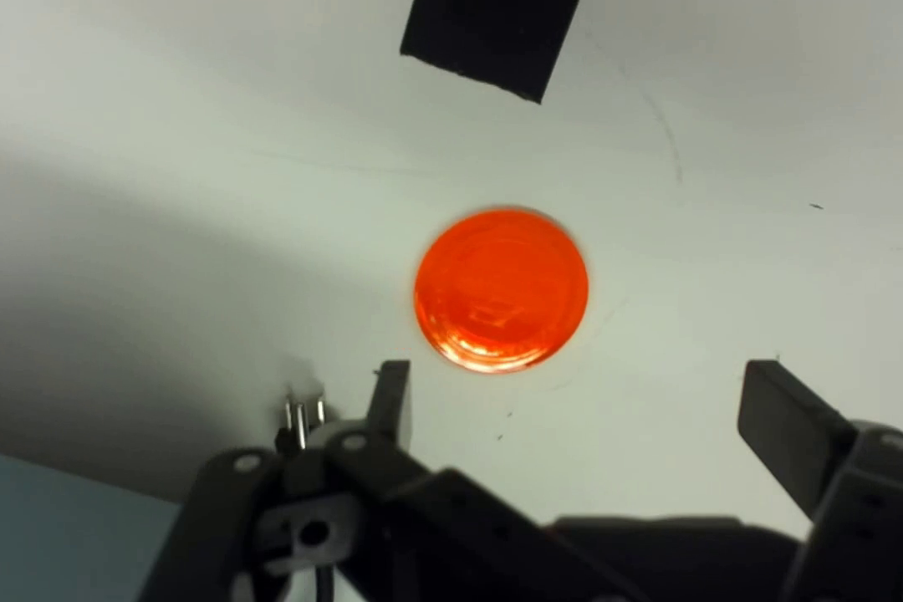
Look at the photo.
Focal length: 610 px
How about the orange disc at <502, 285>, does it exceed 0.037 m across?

Yes.

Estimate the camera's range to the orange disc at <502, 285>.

I'd say 9.1 in.

